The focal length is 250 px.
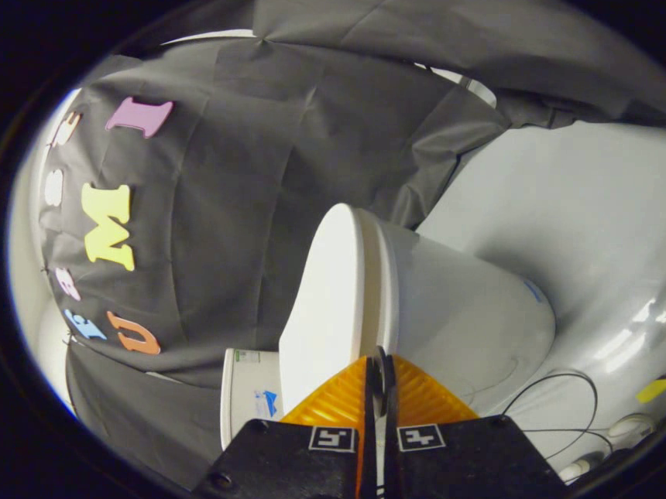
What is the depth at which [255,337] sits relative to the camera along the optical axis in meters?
1.18

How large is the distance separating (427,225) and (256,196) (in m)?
0.64

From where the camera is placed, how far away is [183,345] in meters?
1.06

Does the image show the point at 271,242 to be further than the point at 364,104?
Yes

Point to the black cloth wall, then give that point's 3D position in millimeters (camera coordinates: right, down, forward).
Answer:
(251, 171), at (-305, -319, 826)

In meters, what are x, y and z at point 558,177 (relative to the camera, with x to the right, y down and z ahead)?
(0.459, -0.188, 0.339)

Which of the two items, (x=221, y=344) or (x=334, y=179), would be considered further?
(x=221, y=344)

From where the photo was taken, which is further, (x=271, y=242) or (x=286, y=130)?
(x=271, y=242)

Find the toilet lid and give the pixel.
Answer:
(324, 301)

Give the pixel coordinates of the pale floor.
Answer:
(599, 209)

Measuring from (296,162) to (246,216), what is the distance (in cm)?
28.8

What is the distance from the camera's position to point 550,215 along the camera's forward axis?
35.5 centimetres

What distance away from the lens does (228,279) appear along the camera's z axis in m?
1.00

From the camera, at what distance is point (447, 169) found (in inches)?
30.37

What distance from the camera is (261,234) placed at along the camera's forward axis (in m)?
0.95

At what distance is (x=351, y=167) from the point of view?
87.5 centimetres

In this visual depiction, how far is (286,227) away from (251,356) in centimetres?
56.5

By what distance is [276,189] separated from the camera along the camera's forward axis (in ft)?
2.90

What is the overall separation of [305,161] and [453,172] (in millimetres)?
532

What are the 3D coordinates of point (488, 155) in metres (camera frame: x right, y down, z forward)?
(0.450, -0.341, 0.596)
